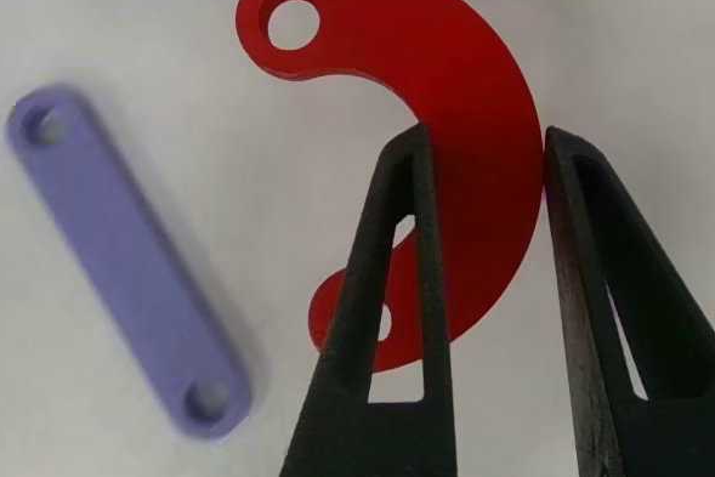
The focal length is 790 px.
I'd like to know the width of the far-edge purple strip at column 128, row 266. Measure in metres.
0.021 metres
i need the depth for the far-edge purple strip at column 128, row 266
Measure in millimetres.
177 millimetres
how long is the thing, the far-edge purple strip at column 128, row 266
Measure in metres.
0.090 metres
